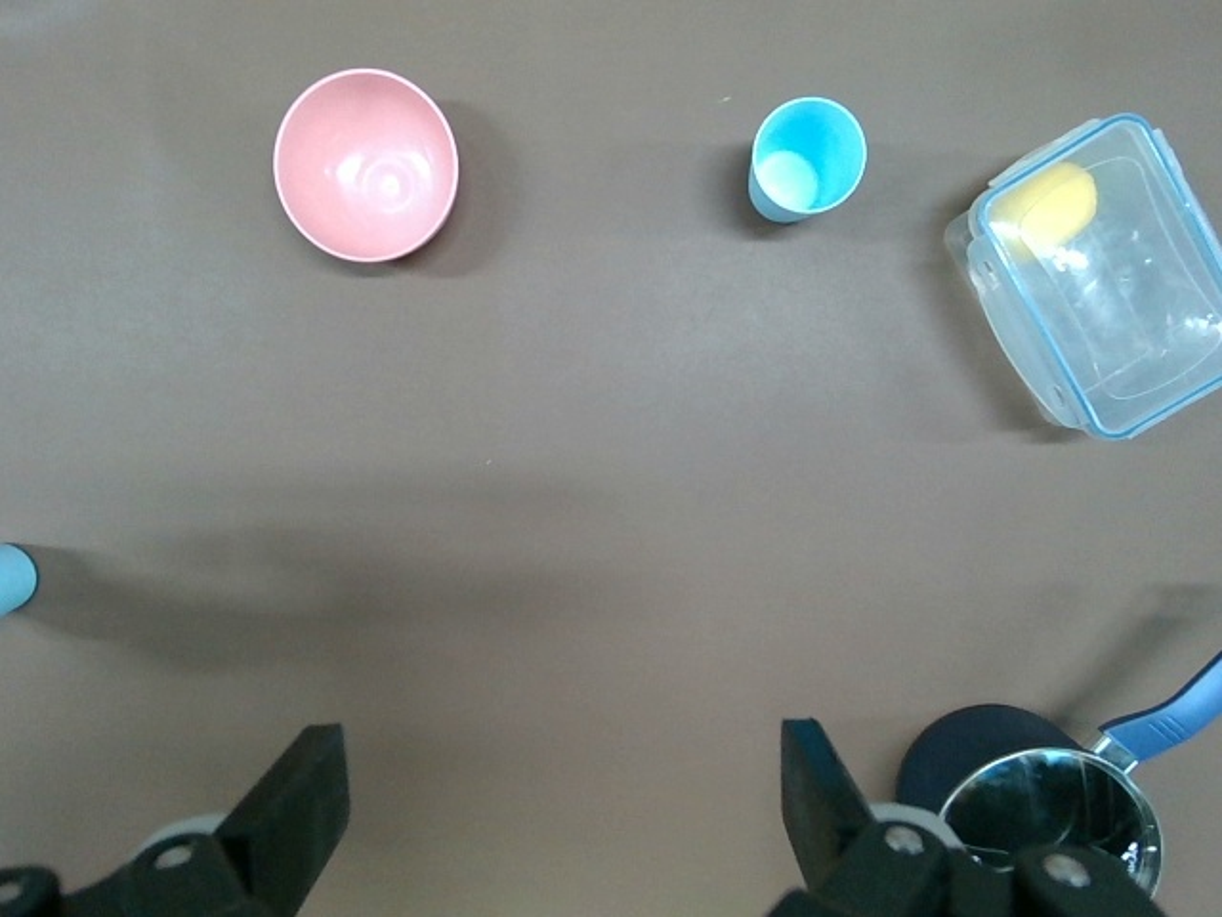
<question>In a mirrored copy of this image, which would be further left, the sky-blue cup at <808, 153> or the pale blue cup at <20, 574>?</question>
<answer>the sky-blue cup</answer>
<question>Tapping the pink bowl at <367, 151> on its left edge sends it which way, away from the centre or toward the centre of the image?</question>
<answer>toward the centre</answer>
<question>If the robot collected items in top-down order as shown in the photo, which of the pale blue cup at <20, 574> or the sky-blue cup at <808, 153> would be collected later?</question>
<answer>the pale blue cup</answer>
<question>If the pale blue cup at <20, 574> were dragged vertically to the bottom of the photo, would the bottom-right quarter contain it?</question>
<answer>no</answer>
